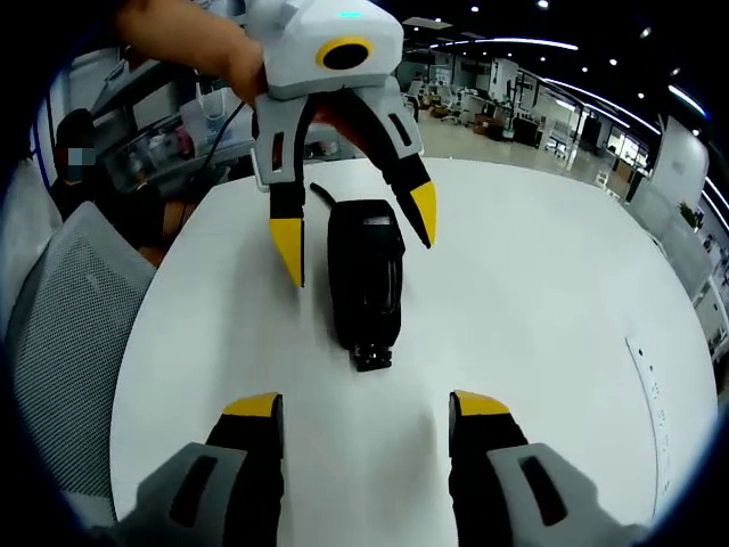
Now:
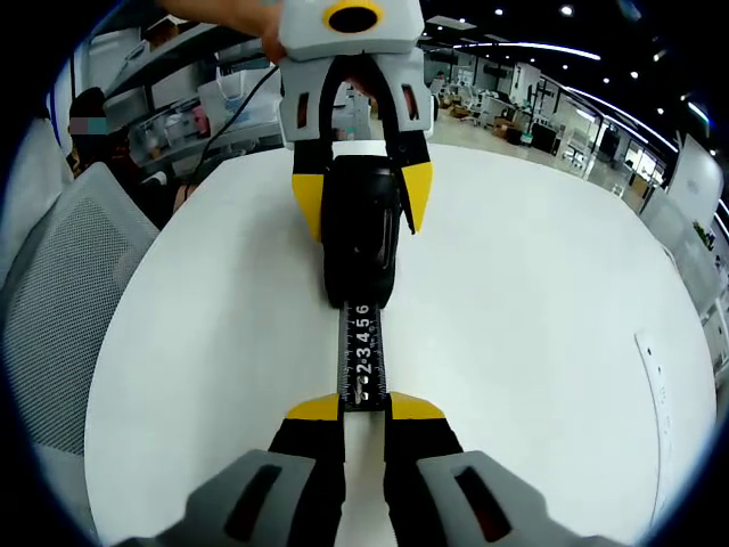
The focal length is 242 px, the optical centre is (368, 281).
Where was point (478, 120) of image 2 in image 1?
[459, 118]
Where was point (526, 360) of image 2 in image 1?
[524, 375]
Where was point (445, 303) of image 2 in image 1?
[446, 329]
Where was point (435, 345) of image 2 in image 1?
[440, 371]
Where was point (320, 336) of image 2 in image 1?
[333, 373]
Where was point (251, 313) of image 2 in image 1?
[262, 354]
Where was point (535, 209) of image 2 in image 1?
[525, 217]
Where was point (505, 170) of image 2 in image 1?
[492, 178]
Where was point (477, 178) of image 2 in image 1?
[466, 190]
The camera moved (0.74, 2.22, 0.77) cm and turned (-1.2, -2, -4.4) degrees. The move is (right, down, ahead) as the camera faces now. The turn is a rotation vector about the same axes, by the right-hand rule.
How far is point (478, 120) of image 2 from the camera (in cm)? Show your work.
In image 1: (459, 118)
Lens distortion: too large to triangulate
Depth by eye: about 384.0 cm
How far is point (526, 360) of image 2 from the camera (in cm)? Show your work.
In image 1: (524, 375)
Lens distortion: too large to triangulate
Depth by eye: about 13.6 cm
